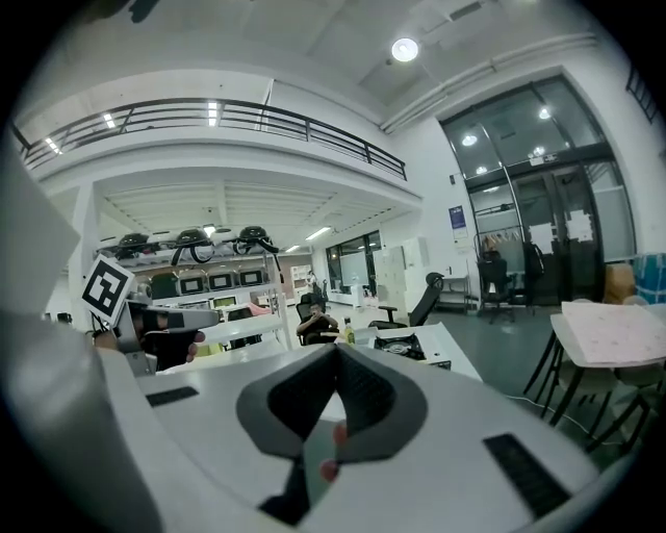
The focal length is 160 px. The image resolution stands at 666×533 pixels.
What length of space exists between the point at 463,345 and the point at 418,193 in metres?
3.12

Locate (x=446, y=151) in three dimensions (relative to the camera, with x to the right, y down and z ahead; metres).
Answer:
(2.399, -2.576, 2.587)

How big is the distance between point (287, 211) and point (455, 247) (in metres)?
3.62

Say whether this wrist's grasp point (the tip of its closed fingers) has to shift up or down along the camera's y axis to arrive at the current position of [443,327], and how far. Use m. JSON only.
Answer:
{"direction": "down", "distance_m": 0.320}

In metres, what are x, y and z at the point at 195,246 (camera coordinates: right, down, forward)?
(-1.269, -0.193, 1.105)

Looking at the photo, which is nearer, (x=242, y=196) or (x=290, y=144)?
(x=290, y=144)

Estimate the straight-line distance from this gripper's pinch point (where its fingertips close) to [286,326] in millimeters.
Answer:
1634

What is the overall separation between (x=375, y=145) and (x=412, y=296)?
353.0 cm

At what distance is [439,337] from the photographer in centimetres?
74.8

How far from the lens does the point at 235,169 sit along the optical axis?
1.26 meters

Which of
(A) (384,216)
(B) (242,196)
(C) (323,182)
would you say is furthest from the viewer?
(A) (384,216)

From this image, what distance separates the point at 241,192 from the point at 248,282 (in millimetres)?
1539

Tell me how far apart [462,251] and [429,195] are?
1.46m

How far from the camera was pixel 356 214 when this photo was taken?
4.14 m

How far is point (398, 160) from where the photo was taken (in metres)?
3.27

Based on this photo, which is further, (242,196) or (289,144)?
(242,196)

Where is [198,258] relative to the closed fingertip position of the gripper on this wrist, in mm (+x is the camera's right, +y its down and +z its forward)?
(-1177, -131, 965)

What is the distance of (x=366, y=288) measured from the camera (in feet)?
17.14

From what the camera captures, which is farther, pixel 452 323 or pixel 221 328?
pixel 452 323

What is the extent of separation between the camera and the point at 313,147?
165.5 centimetres

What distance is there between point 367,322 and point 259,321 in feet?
8.90

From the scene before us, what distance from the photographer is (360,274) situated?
17.873 ft

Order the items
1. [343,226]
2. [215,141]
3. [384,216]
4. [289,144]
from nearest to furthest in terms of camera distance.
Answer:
[215,141] < [289,144] < [384,216] < [343,226]

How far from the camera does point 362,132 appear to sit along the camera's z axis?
9.385 feet

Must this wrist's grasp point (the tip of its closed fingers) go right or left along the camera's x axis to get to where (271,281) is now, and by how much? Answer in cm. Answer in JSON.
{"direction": "left", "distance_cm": 72.1}

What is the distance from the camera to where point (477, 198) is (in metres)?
2.42

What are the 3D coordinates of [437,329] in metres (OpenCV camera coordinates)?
(0.613, 0.381, 0.843)
